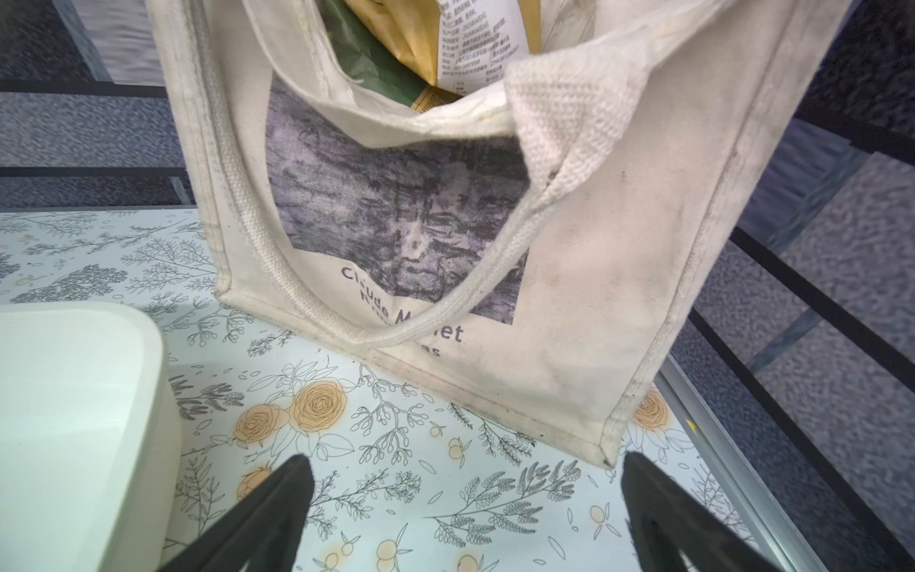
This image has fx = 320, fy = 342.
Operator: Report the distance the beige canvas tote @ <570, 297> lies ahead of the fingertips along the gripper's heading. Answer in centimeters. A rough figure will do. Digits only.
Robot: 11
Operator: Where does the beige canvas tote @ <570, 297> sit laterally compared with the fingertips (centimeters)? A rough figure will do. Digits only. Positive means right.
Robot: 6
